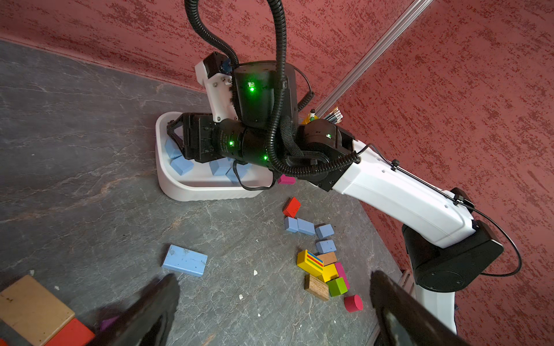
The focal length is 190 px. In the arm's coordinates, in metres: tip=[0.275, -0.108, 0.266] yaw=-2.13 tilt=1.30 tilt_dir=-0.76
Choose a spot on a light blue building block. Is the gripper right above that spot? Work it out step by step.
Light blue building block: pixel (185, 261)
Going straight down, the gripper lands at: (156, 338)
Gap right in the picture ~ 0.005 m
Gap up in the picture ~ 0.086 m
Picture right, in the arm's axes = (cos(yaw), sin(yaw)) = (cos(-2.13), sin(-2.13)) = (-0.531, -0.848)
Picture up, in the arm's axes = (-sin(yaw), cos(yaw)) = (0.848, -0.531)
Move = gap right * picture right + gap up * picture up = 0.005 * (-0.531, -0.848) + 0.086 * (0.848, -0.531) = (0.070, -0.050) m
New position = tip + move = (0.275, -0.108) + (0.070, -0.050) = (0.345, -0.158) m
Length of the move = sqrt(0.070**2 + (-0.050)**2) = 0.086 m
Lined up (within 0.02 m)? 0.086 >= 0.02, so no
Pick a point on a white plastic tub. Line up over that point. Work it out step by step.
White plastic tub: pixel (193, 190)
Going straight down, the gripper lands at: (156, 338)
Gap right in the picture ~ -0.025 m (as if seen from straight overhead; perspective puts the point's pixel right of the landing spot)
Gap up in the picture ~ 0.167 m
Picture right, in the arm's axes = (cos(yaw), sin(yaw)) = (cos(-2.13), sin(-2.13)) = (-0.531, -0.848)
Picture up, in the arm's axes = (-sin(yaw), cos(yaw)) = (0.848, -0.531)
Move = gap right * picture right + gap up * picture up = -0.025 * (-0.531, -0.848) + 0.167 * (0.848, -0.531) = (0.155, -0.067) m
New position = tip + move = (0.275, -0.108) + (0.155, -0.067) = (0.430, -0.175) m
Length of the move = sqrt(0.155**2 + (-0.067)**2) = 0.169 m
Lined up before the move (within 0.02 m)? 0.169 >= 0.02, so no
